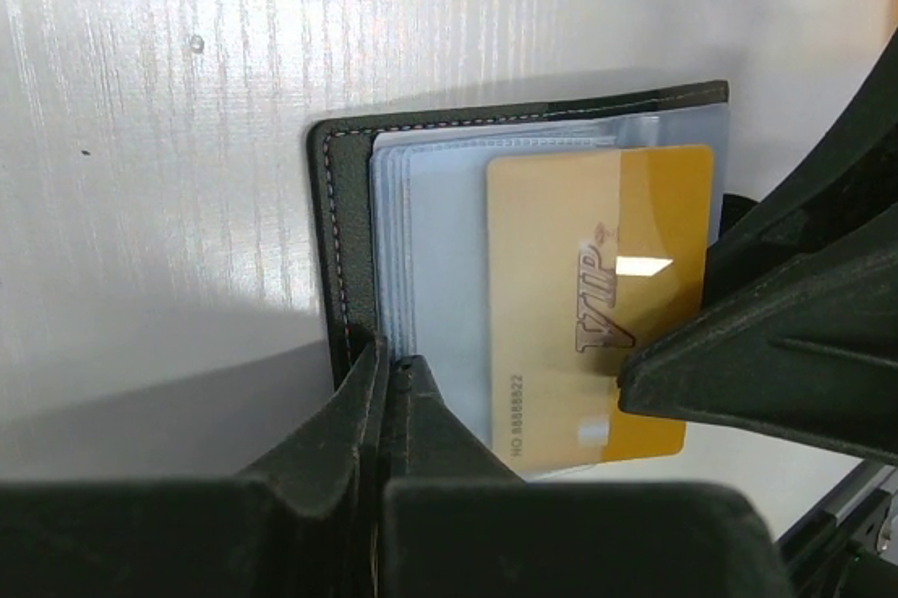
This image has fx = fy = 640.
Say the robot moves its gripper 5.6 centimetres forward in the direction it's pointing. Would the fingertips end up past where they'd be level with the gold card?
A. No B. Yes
B.
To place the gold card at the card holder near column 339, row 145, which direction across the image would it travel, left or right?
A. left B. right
A.
